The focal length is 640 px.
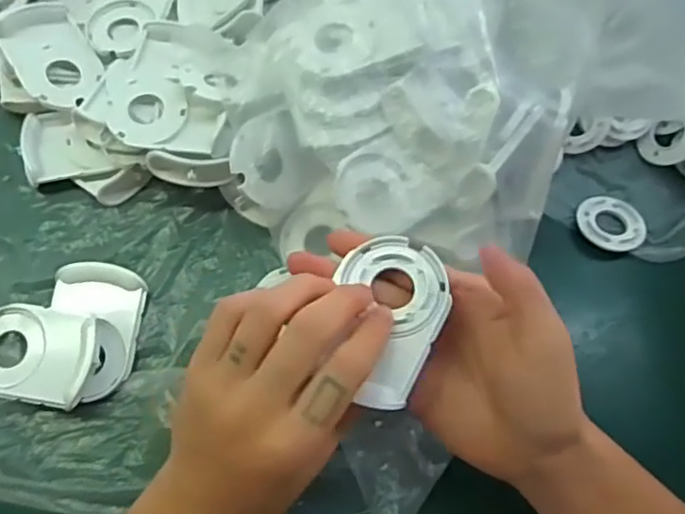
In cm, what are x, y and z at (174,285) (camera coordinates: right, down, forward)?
(-11.3, 1.9, 41.6)

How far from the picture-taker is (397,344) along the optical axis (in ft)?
1.015

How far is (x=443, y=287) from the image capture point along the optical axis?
1.047 feet

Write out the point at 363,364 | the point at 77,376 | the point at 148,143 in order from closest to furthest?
the point at 363,364 → the point at 77,376 → the point at 148,143

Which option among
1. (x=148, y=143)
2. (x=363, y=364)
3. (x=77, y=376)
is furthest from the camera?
(x=148, y=143)

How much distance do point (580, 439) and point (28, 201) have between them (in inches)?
14.75

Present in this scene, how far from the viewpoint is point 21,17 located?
1.452 feet

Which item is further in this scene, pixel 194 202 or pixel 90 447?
pixel 194 202

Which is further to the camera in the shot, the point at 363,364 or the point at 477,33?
the point at 477,33

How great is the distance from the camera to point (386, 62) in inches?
15.12

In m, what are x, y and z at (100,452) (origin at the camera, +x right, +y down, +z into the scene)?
(-0.144, 0.116, 0.367)

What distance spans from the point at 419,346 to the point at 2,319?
26.1 centimetres

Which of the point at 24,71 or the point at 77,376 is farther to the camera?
the point at 24,71

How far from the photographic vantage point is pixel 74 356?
14.64 inches

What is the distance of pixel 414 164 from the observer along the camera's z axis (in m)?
0.391

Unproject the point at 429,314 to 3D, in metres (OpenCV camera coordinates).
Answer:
(0.041, 0.028, 0.315)

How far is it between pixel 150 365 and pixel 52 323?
6.5 cm

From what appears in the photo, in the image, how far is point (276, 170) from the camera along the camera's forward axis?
0.415 meters

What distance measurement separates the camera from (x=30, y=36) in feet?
1.455

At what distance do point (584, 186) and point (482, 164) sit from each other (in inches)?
5.31

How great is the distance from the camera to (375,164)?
38.5 cm

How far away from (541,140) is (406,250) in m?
0.122

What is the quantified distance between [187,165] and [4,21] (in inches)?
6.93
